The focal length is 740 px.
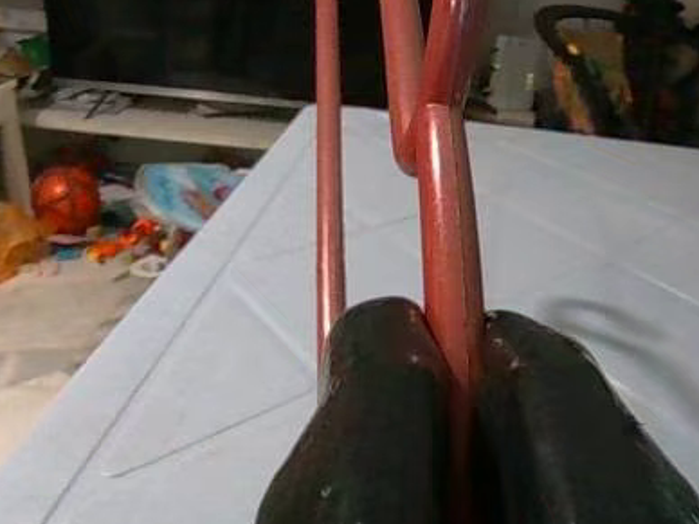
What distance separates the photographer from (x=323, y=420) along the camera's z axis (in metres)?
0.071

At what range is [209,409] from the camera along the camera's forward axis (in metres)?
0.295

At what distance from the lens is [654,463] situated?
6.3 cm

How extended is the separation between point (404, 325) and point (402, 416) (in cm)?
1.7

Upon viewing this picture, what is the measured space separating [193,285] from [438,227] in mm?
309

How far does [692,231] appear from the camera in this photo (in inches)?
20.33

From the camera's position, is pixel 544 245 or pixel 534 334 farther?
pixel 544 245

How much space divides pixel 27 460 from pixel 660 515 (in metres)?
0.252

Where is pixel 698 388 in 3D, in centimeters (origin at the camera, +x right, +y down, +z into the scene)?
(16.5, 6.0, 33.3)

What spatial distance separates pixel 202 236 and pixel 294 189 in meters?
0.105

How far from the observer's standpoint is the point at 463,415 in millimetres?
87

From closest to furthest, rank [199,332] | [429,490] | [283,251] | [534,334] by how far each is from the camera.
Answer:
1. [429,490]
2. [534,334]
3. [199,332]
4. [283,251]

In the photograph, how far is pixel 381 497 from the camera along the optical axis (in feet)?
0.196

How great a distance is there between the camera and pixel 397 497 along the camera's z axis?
0.060 m

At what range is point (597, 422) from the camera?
0.066 metres

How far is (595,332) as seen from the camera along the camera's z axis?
37.3 centimetres

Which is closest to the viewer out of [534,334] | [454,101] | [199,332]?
[534,334]

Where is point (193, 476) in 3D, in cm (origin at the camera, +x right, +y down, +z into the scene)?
(-5.4, 7.5, 26.0)

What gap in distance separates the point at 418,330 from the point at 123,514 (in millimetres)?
192

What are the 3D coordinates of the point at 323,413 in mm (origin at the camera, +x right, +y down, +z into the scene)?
(-3, 15, 73)

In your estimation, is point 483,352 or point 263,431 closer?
point 483,352

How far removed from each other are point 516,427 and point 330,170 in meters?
0.134

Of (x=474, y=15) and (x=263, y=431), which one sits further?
(x=263, y=431)
